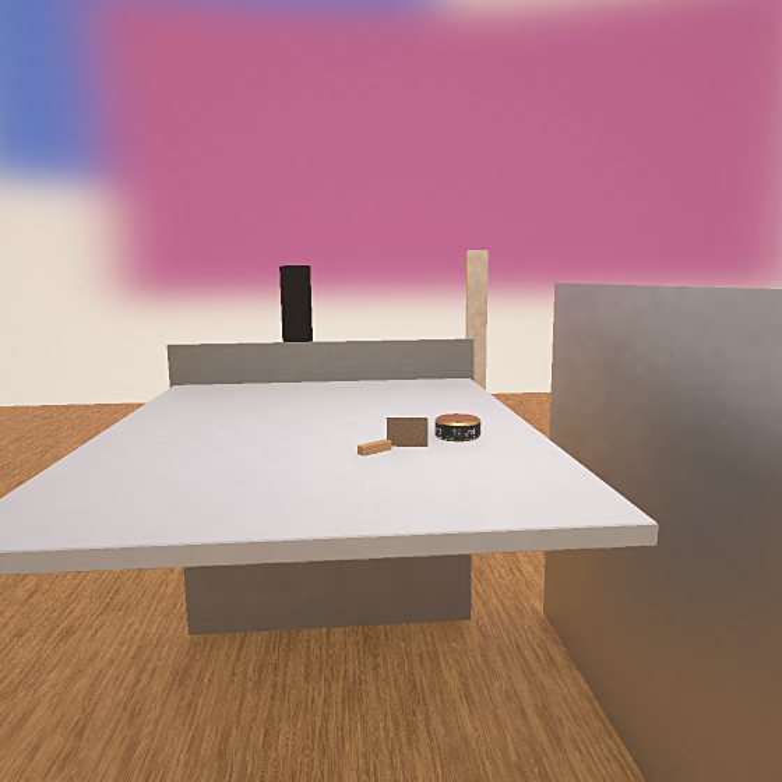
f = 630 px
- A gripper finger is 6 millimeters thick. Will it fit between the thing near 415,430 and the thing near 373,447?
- Yep.
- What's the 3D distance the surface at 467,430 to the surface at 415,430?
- 98 millimeters.
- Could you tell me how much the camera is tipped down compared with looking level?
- 10°.
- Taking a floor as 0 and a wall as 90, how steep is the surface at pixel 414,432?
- 90°.
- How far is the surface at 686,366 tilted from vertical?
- 0°.
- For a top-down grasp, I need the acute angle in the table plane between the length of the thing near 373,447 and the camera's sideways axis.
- 39°.
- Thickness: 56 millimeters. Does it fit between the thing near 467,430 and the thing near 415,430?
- Nope.
